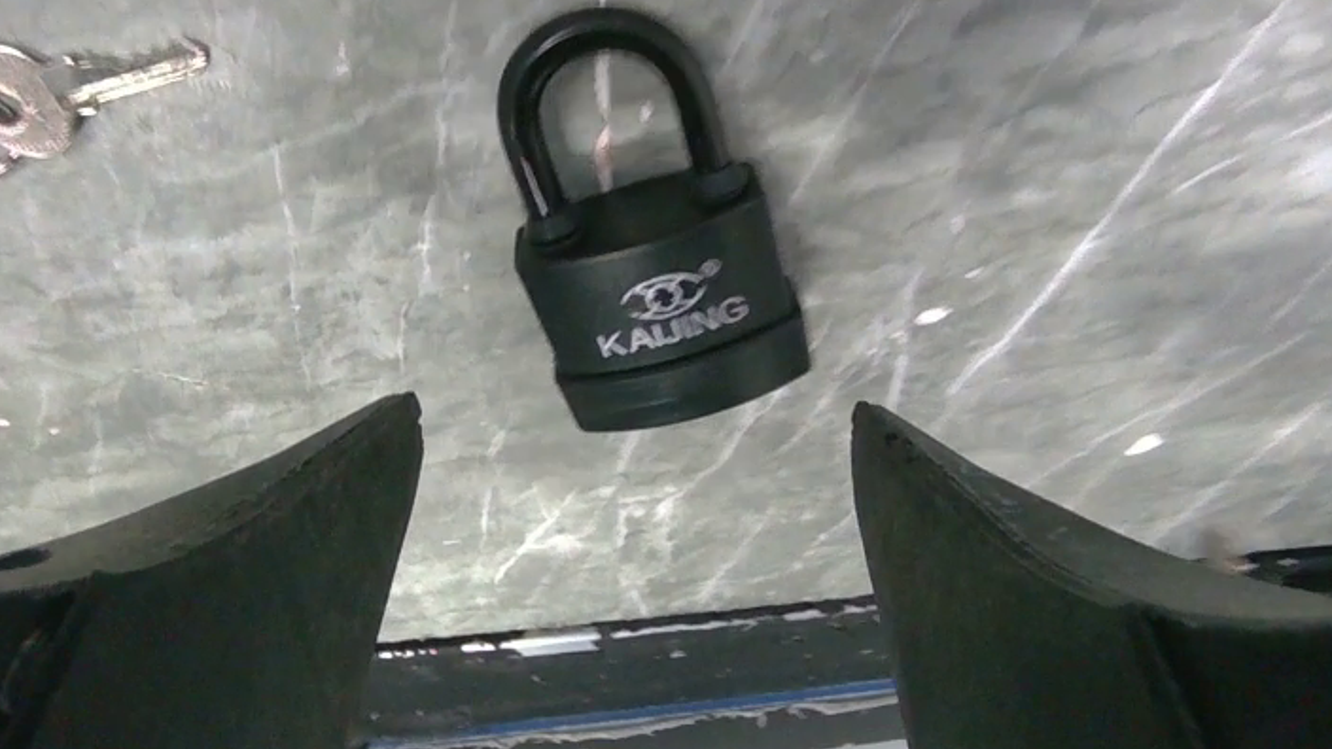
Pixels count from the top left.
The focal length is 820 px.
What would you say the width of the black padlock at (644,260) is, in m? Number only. 0.051
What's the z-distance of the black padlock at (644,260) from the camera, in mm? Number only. 158
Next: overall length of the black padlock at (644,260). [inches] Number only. 3.4
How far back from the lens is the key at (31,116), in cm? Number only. 15.0
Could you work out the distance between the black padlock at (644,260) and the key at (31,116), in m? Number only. 0.117
